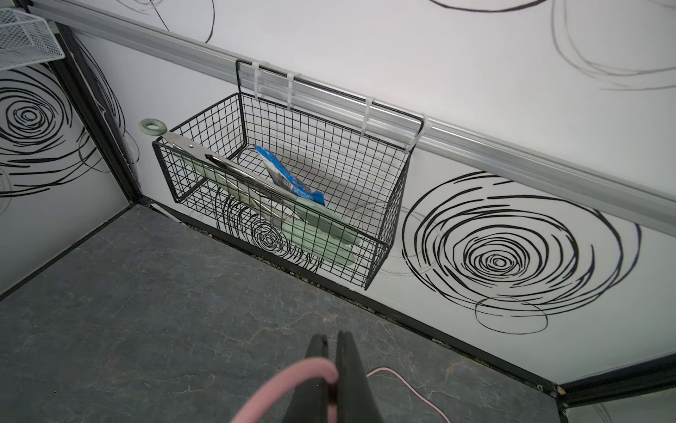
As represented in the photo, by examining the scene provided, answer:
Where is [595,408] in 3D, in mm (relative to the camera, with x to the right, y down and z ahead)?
(541, 376, 481)

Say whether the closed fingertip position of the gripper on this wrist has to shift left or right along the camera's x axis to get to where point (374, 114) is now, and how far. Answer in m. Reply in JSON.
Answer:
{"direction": "right", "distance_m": 0.058}

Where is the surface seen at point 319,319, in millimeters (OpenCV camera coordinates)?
(-23, 230, 532)

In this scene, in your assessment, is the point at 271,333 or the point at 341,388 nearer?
the point at 341,388

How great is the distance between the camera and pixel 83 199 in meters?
0.593

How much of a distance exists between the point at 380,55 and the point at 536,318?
525 mm

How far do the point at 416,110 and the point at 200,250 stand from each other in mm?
570

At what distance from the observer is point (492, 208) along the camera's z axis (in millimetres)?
361

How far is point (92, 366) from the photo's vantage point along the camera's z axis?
41.5 centimetres

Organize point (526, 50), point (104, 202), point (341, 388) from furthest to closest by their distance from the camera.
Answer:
point (104, 202) > point (526, 50) > point (341, 388)

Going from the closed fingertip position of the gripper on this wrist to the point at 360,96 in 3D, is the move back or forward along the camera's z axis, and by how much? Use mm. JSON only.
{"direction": "forward", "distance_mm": 215}

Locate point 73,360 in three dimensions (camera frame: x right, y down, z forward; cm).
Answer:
(-45.4, 24.8, 41.6)

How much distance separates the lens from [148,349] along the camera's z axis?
1.455ft

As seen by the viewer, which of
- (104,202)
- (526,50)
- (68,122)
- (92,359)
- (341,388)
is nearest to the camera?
(341,388)

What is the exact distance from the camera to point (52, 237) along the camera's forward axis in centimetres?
55.9

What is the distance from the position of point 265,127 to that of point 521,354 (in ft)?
2.264

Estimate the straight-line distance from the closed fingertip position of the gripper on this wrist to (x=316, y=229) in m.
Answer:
0.170

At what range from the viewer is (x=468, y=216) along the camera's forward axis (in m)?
0.384

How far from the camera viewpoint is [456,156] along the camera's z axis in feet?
0.977

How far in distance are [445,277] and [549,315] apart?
0.186 metres

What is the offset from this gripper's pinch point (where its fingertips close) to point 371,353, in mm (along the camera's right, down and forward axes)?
(88, 234, 407)

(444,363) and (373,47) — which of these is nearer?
(373,47)

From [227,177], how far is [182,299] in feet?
1.315

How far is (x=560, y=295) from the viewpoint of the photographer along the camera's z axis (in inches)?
15.90

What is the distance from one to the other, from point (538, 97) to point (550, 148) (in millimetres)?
62

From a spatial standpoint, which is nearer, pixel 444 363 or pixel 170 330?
pixel 170 330

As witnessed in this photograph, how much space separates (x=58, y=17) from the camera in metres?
0.388
